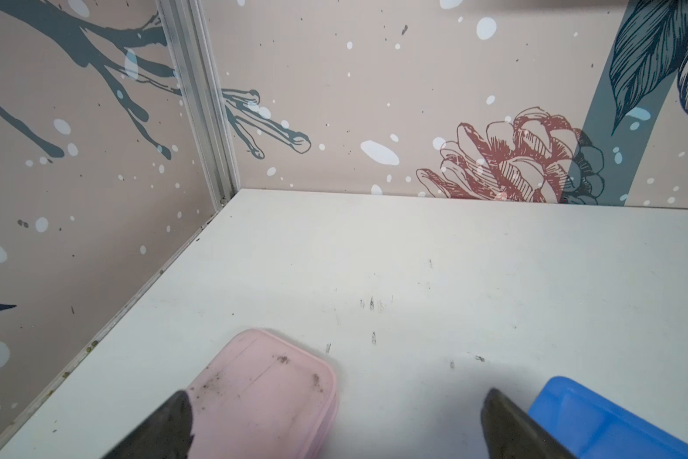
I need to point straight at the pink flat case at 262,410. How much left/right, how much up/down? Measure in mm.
Left by 43 millimetres, then down by 80 millimetres.
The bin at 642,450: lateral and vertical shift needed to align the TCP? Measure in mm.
Right by 146 millimetres, then down by 59 millimetres.
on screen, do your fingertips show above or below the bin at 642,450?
Above.
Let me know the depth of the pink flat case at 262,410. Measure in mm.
176 millimetres.
